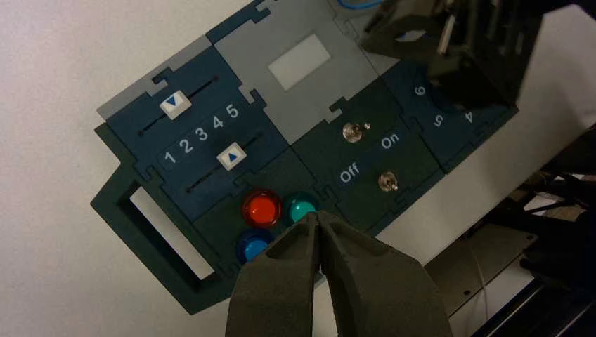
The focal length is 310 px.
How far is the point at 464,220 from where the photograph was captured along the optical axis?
38.9 cm

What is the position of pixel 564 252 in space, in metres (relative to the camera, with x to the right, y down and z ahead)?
(0.384, 0.119, 0.434)

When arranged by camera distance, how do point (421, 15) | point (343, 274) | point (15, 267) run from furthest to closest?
point (15, 267)
point (421, 15)
point (343, 274)

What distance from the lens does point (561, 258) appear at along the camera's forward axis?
0.43 m

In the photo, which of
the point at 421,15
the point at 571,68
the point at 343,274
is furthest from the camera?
the point at 571,68

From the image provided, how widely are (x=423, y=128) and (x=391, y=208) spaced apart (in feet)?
0.25

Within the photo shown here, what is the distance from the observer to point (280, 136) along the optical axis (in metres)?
0.25

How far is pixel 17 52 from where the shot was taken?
28.7 centimetres

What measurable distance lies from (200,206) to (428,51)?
200 mm

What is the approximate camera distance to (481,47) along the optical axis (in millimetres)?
140

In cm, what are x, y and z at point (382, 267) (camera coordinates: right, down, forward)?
(2.4, 2.7, 8.4)

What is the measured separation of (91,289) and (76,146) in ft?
0.49

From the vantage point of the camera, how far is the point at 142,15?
30.5cm

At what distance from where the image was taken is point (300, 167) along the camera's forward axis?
253mm

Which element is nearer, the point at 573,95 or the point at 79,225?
the point at 79,225

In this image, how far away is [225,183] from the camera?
0.24m

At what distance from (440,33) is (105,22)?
30.7 centimetres

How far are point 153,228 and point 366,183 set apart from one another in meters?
0.18

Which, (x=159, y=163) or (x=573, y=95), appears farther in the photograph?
(x=573, y=95)

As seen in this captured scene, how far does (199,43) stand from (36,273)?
0.924ft

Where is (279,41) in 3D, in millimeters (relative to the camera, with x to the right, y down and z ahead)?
(-14, -104, 246)

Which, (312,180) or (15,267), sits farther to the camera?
(15,267)

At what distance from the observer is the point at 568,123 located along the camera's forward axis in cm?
41.0
